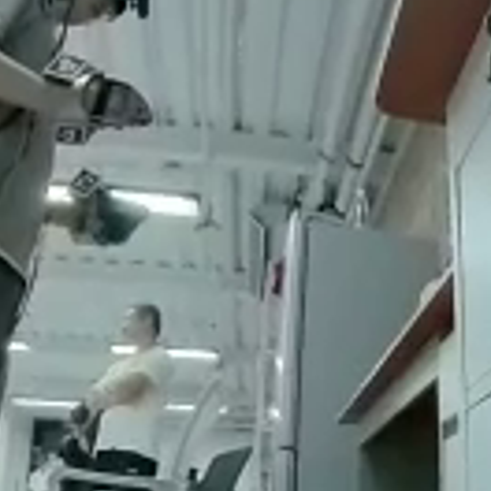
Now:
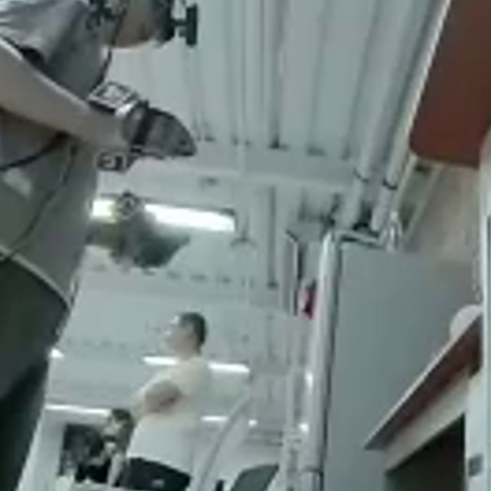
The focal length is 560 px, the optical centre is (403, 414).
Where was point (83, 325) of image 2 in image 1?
[46, 316]
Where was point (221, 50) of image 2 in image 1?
[181, 33]
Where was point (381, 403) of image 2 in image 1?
[352, 378]
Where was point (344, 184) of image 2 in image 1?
[308, 165]
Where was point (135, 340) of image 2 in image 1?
[101, 330]
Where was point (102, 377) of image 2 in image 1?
[68, 369]
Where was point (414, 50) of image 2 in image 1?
[377, 27]
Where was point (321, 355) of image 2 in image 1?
[291, 334]
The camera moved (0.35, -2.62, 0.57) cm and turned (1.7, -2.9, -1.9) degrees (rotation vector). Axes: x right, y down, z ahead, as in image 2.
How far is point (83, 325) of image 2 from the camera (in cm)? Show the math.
Match in image 1: (46, 316)
Lens distortion: too large to triangulate
Depth ≈ 428.2 cm
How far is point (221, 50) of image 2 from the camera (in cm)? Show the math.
Match in image 1: (181, 33)
Lens distortion: too large to triangulate
Depth ≈ 258.5 cm
